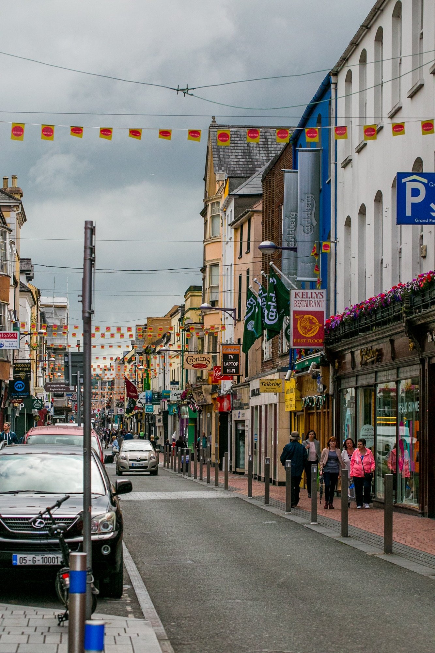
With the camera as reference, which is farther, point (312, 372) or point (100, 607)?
point (312, 372)

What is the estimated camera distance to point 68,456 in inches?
438

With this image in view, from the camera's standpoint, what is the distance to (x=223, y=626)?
330 inches

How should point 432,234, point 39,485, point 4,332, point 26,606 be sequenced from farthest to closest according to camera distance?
1. point 4,332
2. point 432,234
3. point 39,485
4. point 26,606

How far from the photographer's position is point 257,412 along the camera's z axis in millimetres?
39156

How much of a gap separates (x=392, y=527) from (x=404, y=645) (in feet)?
25.5

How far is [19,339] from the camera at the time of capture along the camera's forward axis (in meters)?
57.3

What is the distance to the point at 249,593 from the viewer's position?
1002 centimetres

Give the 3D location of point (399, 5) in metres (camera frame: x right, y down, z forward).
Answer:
(4.08, -7.20, 21.42)

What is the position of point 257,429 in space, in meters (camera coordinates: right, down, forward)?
(1.65, 4.18, 38.91)

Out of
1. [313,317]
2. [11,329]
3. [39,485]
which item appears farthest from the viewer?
[11,329]

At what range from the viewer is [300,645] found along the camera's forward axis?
301 inches

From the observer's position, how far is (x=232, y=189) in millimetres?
53062

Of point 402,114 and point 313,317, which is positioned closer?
point 402,114

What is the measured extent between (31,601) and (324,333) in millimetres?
18276

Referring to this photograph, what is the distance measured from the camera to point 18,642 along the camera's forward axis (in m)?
7.02

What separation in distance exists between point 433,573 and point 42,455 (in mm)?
4910

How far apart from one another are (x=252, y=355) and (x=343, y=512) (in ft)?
94.6

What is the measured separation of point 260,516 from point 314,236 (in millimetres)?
11724

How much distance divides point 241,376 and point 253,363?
3341 millimetres

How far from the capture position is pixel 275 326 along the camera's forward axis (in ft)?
98.4

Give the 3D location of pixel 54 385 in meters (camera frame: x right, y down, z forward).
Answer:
(-7.99, 2.87, 46.78)

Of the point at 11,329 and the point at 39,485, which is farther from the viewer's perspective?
the point at 11,329
